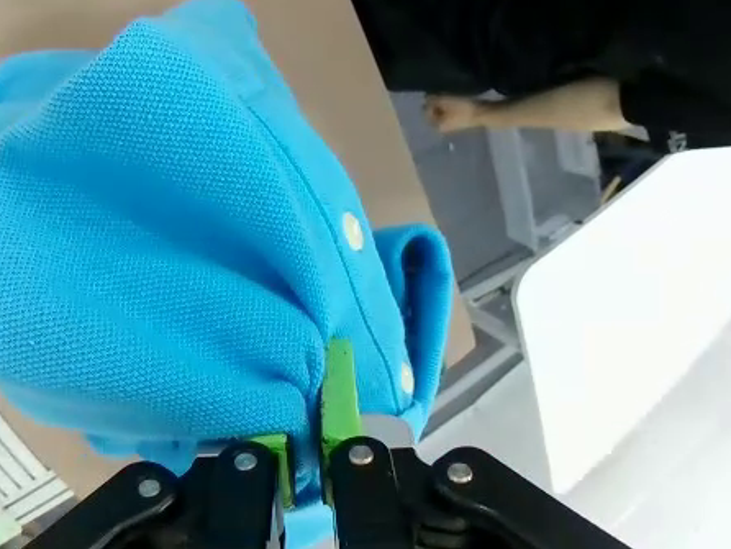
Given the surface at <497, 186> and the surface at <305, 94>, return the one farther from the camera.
That's the surface at <497, 186>.
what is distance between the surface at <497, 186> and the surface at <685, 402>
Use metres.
Looks like 0.99 meters.
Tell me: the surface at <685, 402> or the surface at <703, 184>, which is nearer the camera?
The surface at <703, 184>.
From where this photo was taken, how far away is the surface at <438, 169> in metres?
Somewhere near 1.83 meters.
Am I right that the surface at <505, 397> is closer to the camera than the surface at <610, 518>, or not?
Nope.
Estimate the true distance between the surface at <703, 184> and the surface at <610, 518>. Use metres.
The distance is about 1.03 meters.
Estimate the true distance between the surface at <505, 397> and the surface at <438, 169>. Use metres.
I'd say 0.80 meters.
